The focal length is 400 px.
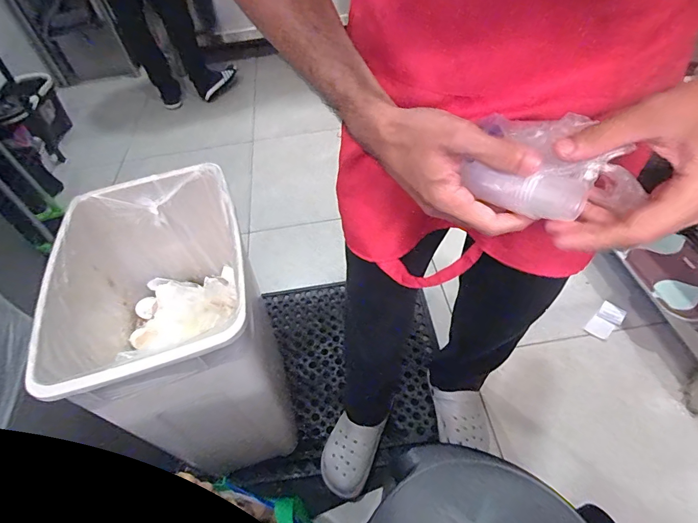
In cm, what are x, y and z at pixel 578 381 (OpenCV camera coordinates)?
(60.3, 31.6, 106.3)

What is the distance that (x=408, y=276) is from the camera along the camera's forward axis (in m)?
0.560

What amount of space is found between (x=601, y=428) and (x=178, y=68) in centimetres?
262.4

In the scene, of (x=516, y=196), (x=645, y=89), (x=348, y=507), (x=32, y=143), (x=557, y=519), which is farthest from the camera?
(x=32, y=143)

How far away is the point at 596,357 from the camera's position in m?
1.102

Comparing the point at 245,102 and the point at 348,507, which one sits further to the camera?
the point at 245,102

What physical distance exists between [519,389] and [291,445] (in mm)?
590

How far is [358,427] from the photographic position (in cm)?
92.3

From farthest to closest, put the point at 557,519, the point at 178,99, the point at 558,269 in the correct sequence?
the point at 178,99 > the point at 558,269 > the point at 557,519

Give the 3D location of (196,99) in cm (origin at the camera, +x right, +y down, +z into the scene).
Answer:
(-90.9, -96.7, 241.7)

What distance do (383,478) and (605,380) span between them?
640 millimetres

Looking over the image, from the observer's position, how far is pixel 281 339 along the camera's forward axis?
119.7 cm

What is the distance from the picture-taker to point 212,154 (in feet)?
6.760

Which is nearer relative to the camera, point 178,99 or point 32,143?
point 32,143

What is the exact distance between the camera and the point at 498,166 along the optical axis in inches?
11.91

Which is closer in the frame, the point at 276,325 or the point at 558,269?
the point at 558,269

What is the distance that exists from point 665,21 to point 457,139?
0.218 m

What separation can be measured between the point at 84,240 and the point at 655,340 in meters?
1.380

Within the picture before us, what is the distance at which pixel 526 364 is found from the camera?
1.074 m

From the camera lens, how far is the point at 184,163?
2.052 meters

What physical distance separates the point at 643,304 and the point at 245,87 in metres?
2.345

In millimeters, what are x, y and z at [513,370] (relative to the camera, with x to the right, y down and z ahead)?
(430, 285, 1057)

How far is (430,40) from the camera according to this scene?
37.5cm
